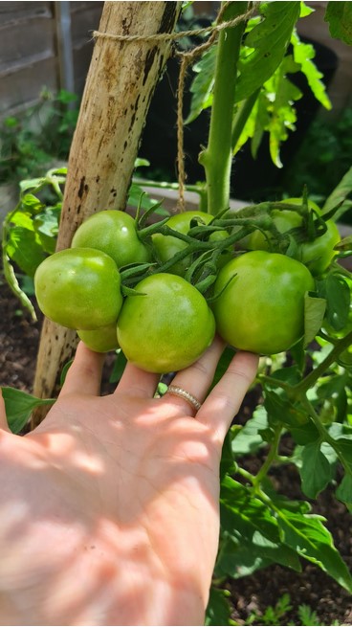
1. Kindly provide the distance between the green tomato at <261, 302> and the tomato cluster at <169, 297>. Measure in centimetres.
4.7
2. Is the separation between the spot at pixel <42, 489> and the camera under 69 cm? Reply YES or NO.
YES.
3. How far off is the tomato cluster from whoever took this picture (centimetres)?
42.3
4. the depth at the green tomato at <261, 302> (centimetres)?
43.1
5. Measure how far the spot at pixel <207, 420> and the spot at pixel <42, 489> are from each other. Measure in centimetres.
9.8
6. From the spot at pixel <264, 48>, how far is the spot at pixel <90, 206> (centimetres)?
13.1
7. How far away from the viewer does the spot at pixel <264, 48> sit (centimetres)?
46.6
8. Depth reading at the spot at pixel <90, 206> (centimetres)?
49.4
